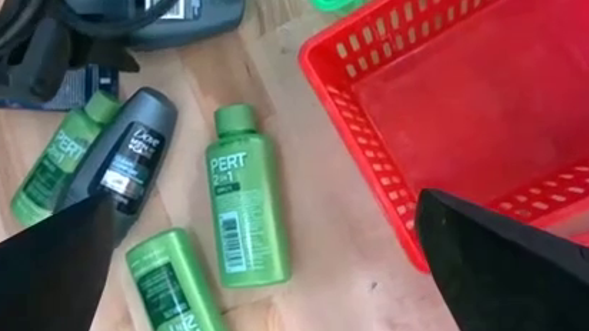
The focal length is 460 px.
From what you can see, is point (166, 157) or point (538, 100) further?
point (166, 157)

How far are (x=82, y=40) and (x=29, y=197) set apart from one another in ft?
0.406

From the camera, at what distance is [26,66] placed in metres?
0.175

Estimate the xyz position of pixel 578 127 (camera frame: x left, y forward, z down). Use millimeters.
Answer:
(-133, 237, -18)

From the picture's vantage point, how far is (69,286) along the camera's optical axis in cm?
7.9

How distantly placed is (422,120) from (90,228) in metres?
0.200

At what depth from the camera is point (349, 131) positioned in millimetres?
203

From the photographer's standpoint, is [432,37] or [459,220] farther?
[432,37]

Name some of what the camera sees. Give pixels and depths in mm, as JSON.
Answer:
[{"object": "grey tube", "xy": [129, 147], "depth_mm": 256}, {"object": "red basket", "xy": [522, 97], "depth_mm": 244}]

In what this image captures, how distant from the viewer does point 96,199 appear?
0.095 m

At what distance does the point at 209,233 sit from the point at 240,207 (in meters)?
0.040

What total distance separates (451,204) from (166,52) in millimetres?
238

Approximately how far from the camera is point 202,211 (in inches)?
10.86

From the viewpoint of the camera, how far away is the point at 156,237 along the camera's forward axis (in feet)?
0.839

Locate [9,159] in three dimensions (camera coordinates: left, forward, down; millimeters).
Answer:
(205, 312, -4)

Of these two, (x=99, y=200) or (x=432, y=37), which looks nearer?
(x=99, y=200)

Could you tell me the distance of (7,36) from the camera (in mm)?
161

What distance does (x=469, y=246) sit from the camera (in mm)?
94
